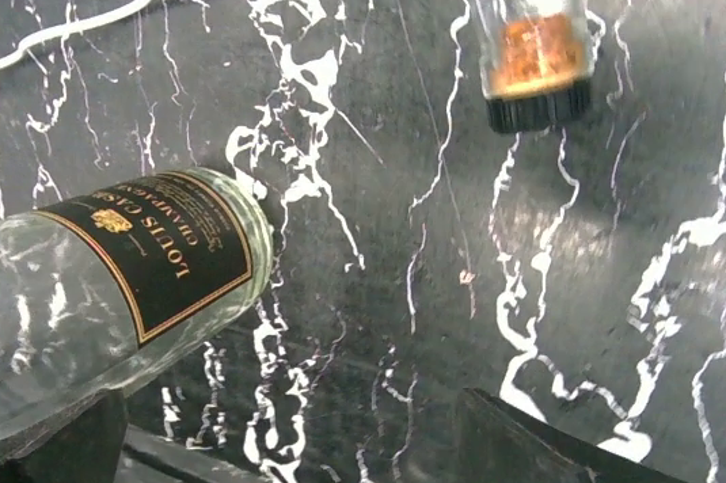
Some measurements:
Side of the label at column 160, row 227 with respect to the end effector: left or right?
left

What forward distance along the approach axis separates the fingertips from the bottle at column 536, row 59 in centimetres? Leave out the unit.
7.4

Forward gap along the gripper's pointing direction between gripper tips and the label at column 160, row 227 in centimetres? Leave out the unit.
9.4

